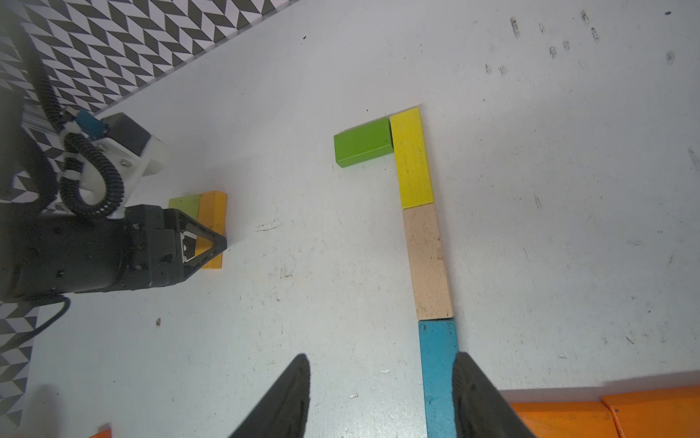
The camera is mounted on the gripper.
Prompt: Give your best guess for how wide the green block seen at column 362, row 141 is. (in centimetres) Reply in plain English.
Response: Measured across, the green block seen at column 362, row 141 comes to 3.3 cm.

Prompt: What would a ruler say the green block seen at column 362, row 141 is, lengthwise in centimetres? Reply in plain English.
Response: The true length of the green block seen at column 362, row 141, not its pixel size, is 5.8 cm.

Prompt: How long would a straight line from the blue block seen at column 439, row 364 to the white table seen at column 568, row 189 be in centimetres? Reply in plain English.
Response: Straight-line distance, the blue block seen at column 439, row 364 to the white table: 15.8 cm.

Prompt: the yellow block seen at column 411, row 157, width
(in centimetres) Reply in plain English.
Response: In reality, the yellow block seen at column 411, row 157 is 2.8 cm wide.

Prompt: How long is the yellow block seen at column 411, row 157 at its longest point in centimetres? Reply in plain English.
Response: The length of the yellow block seen at column 411, row 157 is about 9.0 cm.

